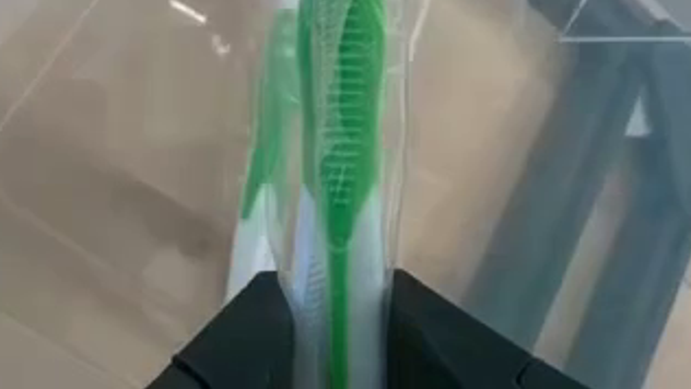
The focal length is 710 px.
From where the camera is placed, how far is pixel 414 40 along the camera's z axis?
0.840 feet

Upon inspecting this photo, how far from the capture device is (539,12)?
0.284m

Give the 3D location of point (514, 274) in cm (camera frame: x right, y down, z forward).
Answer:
(6.2, 2.9, 27.2)

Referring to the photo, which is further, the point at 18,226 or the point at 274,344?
the point at 18,226

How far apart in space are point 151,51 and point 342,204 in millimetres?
133

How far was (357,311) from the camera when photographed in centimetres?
9.6

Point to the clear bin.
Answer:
(86, 105)

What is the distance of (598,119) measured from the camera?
295 millimetres

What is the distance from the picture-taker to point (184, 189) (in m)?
0.213

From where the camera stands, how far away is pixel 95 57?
20.3 cm

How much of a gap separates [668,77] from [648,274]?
0.276ft

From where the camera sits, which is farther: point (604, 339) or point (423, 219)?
point (604, 339)

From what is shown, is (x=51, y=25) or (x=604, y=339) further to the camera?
(x=604, y=339)

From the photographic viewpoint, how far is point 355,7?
0.105 metres

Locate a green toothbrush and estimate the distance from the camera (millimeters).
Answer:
(335,60), 103 millimeters

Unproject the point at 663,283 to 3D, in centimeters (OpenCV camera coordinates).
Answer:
(13.0, 3.6, 30.7)

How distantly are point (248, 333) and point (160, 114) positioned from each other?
0.466 ft

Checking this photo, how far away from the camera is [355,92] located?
4.01 inches

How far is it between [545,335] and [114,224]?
166 mm
